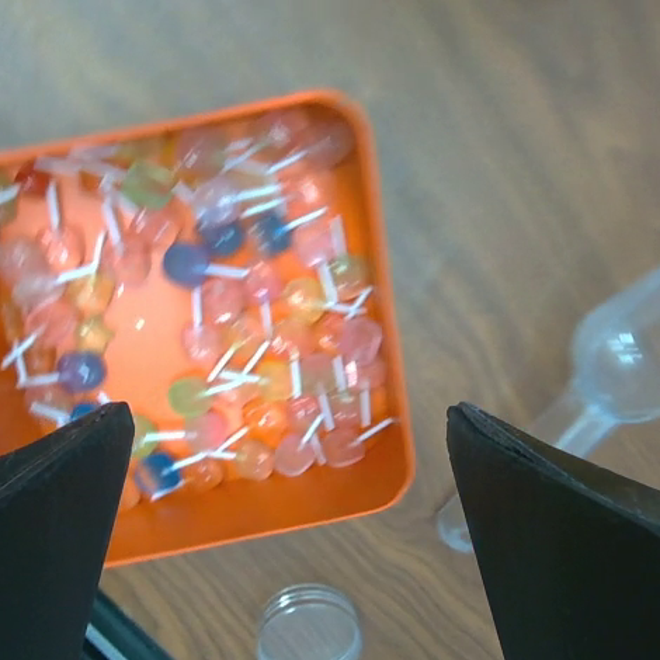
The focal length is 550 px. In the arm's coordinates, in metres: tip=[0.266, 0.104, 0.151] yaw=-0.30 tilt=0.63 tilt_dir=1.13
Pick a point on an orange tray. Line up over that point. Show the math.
Orange tray: at (239, 511)
Going straight down, the gripper lands at: (263, 314)
Gap right in the image ≈ -0.015 m
Gap up in the image ≈ -0.097 m
Image right, in the arm's axes = (cos(yaw), sin(yaw)) = (cos(-0.30), sin(-0.30)) = (0.955, -0.296)
Image up, in the arm's axes = (-sin(yaw), cos(yaw)) = (0.296, 0.955)
Move = gap right × image right + gap up × image up = -0.015 × (0.955, -0.296) + (-0.097) × (0.296, 0.955) = (-0.043, -0.088) m
Goal = tip + move = (0.266, 0.104) + (-0.043, -0.088) = (0.223, 0.016) m
Length of the move = √((-0.043)² + (-0.088)²) = 0.098 m
Lined up before the move (within 0.02 m)? 0.098 ≥ 0.02, so no
